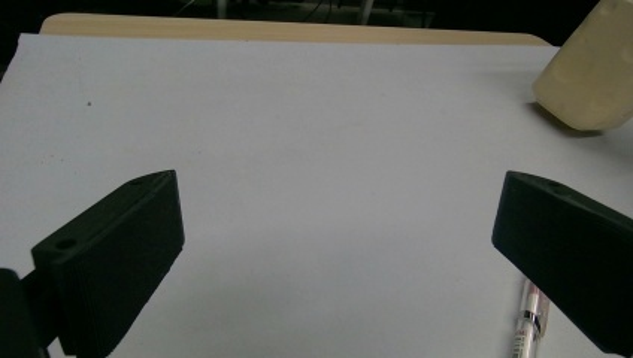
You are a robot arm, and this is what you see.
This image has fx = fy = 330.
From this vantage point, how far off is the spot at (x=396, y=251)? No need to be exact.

About 8 inches.

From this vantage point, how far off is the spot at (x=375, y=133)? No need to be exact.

About 11 inches.

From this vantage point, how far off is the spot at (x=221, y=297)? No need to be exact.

About 7 inches.

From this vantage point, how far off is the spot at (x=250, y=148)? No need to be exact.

About 10 inches.

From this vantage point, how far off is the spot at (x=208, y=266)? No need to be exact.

About 7 inches.

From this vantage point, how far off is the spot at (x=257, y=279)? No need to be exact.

About 7 inches.

